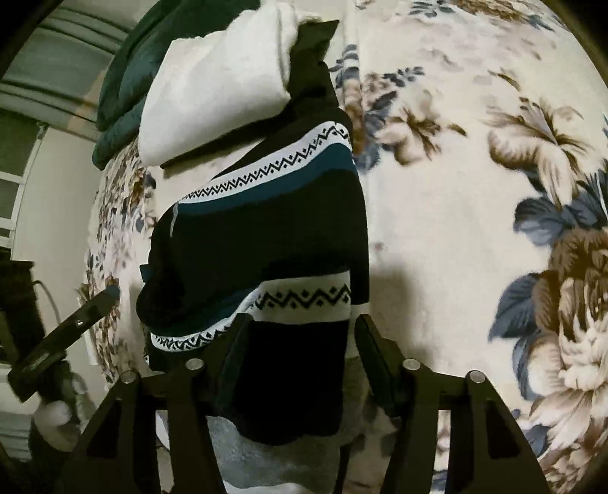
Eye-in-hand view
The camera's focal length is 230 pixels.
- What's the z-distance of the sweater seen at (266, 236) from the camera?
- 0.153m
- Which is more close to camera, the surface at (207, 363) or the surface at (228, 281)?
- the surface at (207, 363)
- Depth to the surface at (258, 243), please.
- 0.155m
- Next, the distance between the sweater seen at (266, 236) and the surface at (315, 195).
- 0.041m
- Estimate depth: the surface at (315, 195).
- 0.144m
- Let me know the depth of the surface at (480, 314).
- 0.122m
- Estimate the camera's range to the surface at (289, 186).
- 0.154m
